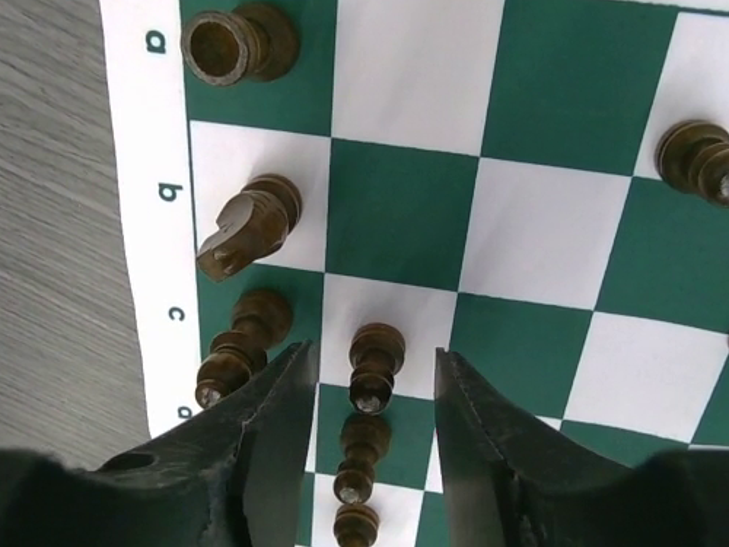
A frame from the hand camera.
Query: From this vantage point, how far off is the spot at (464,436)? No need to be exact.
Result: ~9 centimetres
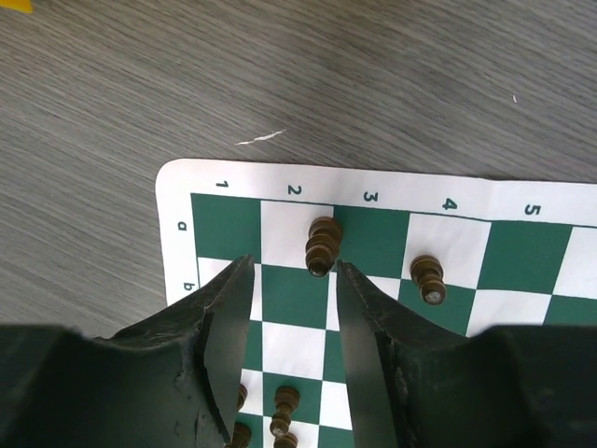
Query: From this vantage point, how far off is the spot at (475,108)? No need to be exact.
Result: ~16 centimetres
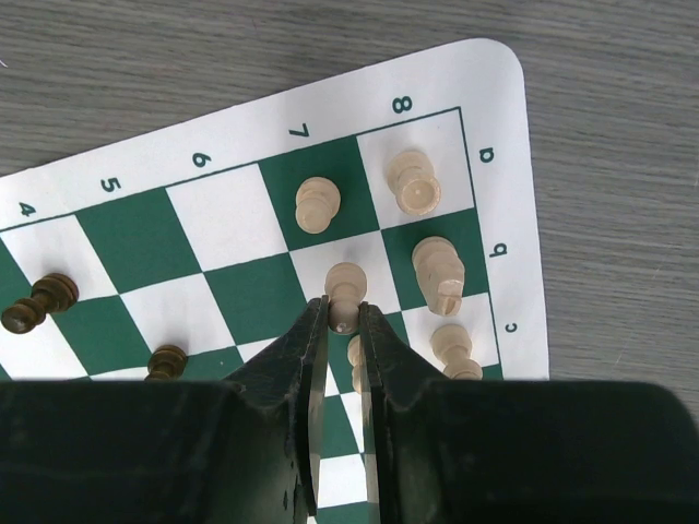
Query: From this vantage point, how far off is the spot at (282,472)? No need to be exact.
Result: ~6 centimetres
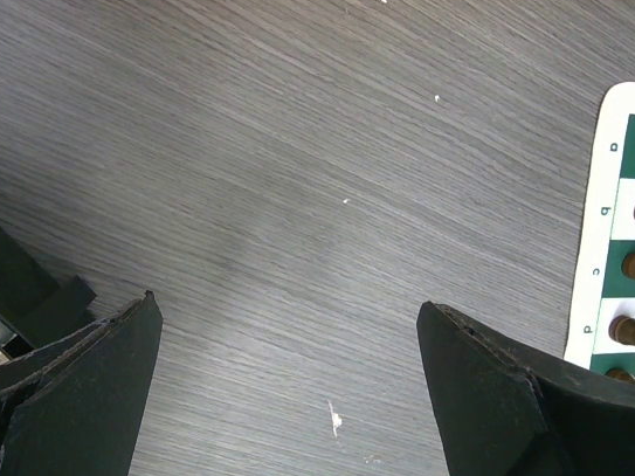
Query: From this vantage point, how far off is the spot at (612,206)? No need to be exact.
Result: ~28 centimetres
